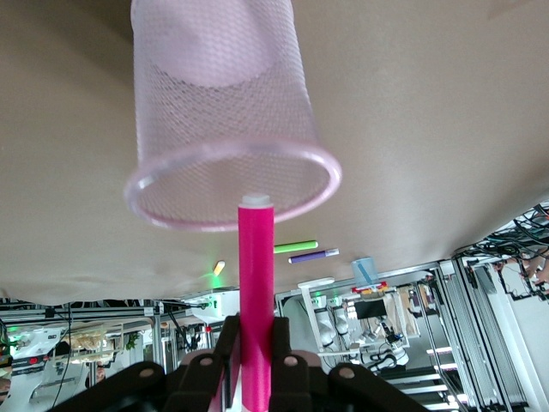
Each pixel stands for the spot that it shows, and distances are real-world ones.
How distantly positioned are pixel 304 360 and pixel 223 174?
103 mm

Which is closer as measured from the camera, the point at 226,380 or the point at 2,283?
the point at 226,380

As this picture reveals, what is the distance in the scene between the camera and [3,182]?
28.0cm

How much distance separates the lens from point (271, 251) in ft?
0.472

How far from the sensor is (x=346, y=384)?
4.05 inches

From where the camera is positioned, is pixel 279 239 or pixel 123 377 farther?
pixel 279 239

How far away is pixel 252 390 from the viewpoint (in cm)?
14.9

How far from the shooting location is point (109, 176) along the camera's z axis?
30.2cm

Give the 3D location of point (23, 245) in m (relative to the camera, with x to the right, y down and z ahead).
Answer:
(-0.337, 0.048, 0.438)

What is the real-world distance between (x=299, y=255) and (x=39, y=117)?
27.82 inches

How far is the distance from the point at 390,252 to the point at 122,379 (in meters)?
1.145

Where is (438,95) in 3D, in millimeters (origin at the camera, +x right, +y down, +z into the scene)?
(131, -93, 268)

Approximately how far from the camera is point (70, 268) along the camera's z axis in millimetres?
592

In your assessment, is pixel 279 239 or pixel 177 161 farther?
pixel 279 239

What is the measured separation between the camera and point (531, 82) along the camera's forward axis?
0.273 metres

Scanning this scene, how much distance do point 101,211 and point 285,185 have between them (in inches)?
11.16

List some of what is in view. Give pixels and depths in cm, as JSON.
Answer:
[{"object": "marker", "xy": [256, 275], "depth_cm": 14.1}]

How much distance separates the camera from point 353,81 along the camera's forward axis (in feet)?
0.765
